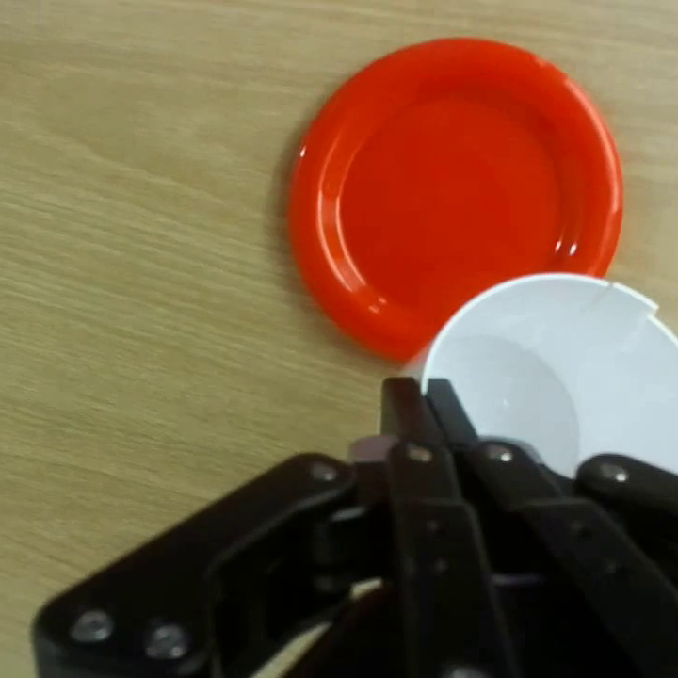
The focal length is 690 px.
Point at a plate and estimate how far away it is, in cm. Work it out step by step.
Pixel: (449, 189)
Edge pixels: (291, 254), (601, 119)
Span in the image = sqrt((601 - 291)^2 + (254 - 119)^2) = 338 px
Real span: about 13.7 cm
Depth = focal length * real span / span in the image = 690 * 13.7 / 338 = 28.0 cm
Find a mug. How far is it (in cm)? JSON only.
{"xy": [622, 386], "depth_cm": 19.4}
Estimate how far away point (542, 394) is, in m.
0.206
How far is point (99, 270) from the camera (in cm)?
32.7
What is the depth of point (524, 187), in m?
0.288
